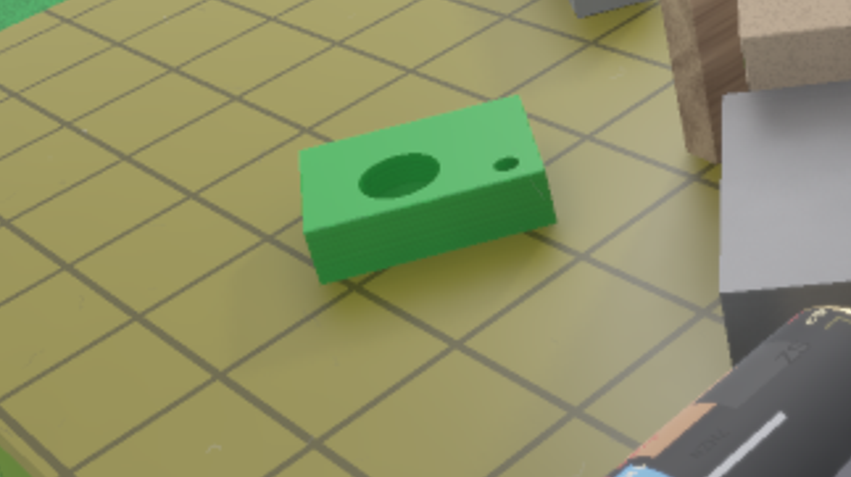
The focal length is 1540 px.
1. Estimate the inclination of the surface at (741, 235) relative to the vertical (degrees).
90
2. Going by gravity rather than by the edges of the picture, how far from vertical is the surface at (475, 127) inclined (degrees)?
90
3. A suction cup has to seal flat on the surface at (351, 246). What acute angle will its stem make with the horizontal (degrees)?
0
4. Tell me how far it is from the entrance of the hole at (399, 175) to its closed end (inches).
0.4
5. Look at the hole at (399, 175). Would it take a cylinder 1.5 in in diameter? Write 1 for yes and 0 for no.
0
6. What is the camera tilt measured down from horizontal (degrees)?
32
